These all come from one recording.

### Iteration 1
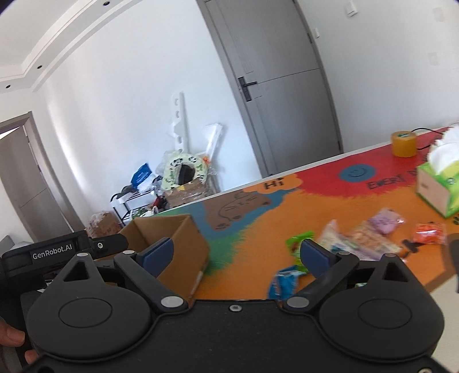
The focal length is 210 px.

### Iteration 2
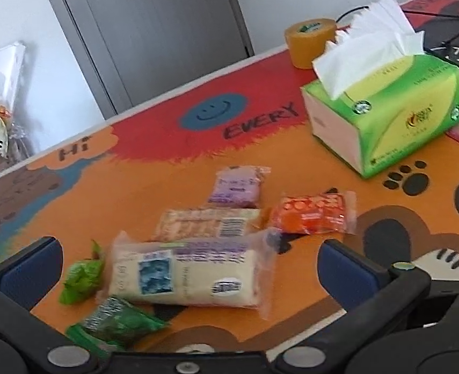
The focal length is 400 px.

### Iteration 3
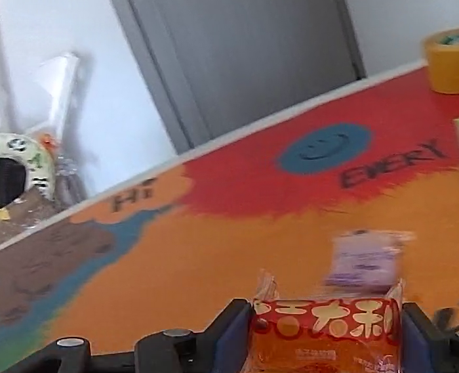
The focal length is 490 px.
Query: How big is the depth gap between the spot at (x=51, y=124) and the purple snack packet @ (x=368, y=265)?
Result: Around 152.6 cm.
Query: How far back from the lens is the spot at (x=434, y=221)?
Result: Around 31.3 cm.
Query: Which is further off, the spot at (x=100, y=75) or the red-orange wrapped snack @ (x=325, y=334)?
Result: The spot at (x=100, y=75).
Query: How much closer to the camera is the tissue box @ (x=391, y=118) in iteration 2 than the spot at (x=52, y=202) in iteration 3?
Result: 141.5 cm.
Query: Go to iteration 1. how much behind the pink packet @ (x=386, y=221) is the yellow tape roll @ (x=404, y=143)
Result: Around 15.2 cm.
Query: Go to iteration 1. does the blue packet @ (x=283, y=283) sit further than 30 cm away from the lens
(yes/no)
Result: No.
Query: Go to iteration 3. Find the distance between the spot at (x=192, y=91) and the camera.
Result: Around 195.5 cm.
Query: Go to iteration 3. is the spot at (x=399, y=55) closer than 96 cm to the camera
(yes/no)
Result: No.
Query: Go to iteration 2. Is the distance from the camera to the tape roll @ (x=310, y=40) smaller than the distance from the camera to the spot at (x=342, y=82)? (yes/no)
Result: No.
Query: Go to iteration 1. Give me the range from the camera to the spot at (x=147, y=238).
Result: Around 40.7 cm.
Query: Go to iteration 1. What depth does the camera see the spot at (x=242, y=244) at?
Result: Around 38.5 cm.
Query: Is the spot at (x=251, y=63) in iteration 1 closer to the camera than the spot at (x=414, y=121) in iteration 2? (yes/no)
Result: No.
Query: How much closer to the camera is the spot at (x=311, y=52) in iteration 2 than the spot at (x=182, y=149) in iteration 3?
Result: 151.6 cm.
